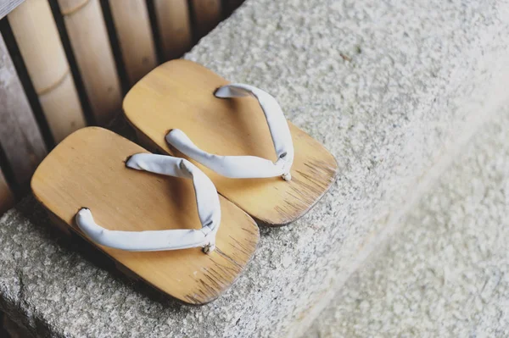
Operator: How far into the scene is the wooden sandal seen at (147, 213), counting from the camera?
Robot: The distance from the camera to the wooden sandal seen at (147, 213) comes out to 94.5 centimetres.
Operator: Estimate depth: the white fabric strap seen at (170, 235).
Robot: From where the picture was taken, the white fabric strap seen at (170, 235) is about 89.2 centimetres away.
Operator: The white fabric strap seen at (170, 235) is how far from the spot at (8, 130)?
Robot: Between the spot at (8, 130) and the white fabric strap seen at (170, 235), the distance is 25.1 centimetres.
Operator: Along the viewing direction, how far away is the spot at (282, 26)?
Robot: From the viewpoint of this photo, the spot at (282, 26) is 113.3 centimetres away.
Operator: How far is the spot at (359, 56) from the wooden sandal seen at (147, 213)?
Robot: Measured in 3D, the distance from the spot at (359, 56) to the wooden sandal seen at (147, 213) is 33.2 centimetres.
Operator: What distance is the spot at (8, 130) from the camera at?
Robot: The depth of the spot at (8, 130) is 102.0 centimetres.
